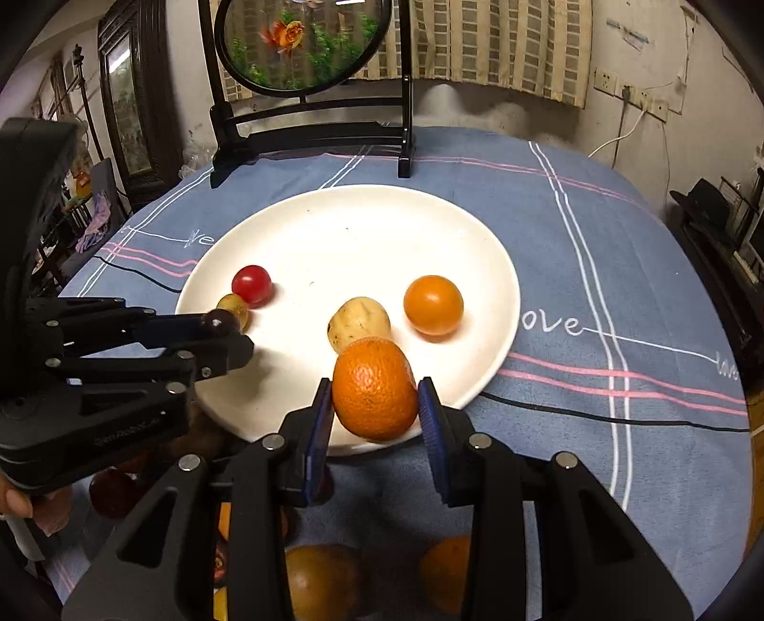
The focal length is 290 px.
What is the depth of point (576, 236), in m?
0.253
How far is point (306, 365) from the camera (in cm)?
18.5
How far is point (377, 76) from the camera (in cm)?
68.3
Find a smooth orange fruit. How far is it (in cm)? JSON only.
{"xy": [372, 382], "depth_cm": 10.6}
